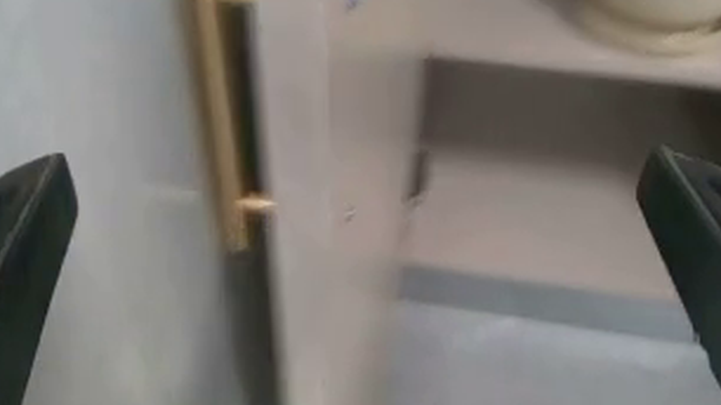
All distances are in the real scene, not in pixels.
**I want to know how far the spot at pixel (528, 81) is from the spot at pixel (623, 340).**
~14.5 inches

**I want to know how far the spot at pixel (524, 104) is from the spot at pixel (616, 163).**
~5.8 inches

**I want to know how far the spot at pixel (491, 111) is from the spot at pixel (689, 361).**
~15.7 inches

**How far away does the spot at pixel (491, 111) sit from the point where this was shot?**
~42.0 inches

**How far away from the viewer does the spot at pixel (616, 163) sit?**
~40.0 inches

**What's the distance from my viewpoint to the spot at pixel (604, 95)?**
~42.9 inches

**What's the depth of the spot at pixel (524, 104) in this frame?**
~42.5 inches

